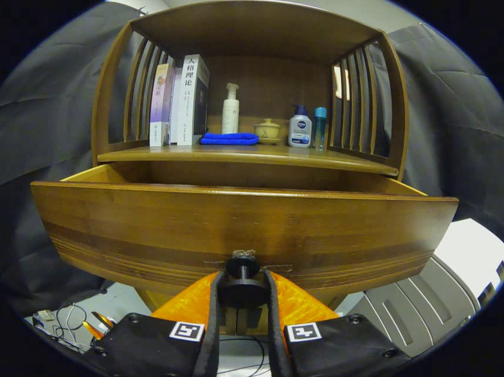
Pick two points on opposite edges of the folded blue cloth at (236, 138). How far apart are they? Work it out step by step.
True size: about 13.4 cm
Edges: (201, 138), (259, 139)
Size in the image = sqrt((259 - 201)^2 + (139 - 138)^2) = 58 px
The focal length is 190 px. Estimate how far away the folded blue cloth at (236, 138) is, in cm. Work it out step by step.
Depth = focal length * true size / size in the image = 190 * 13.4 / 58 = 43.9 cm
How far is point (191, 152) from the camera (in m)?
0.257
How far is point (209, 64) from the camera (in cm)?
47.1
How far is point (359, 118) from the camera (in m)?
0.366
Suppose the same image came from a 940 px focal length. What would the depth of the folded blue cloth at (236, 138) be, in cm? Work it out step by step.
Depth = focal length * true size / size in the image = 940 * 13.4 / 58 = 217.2 cm
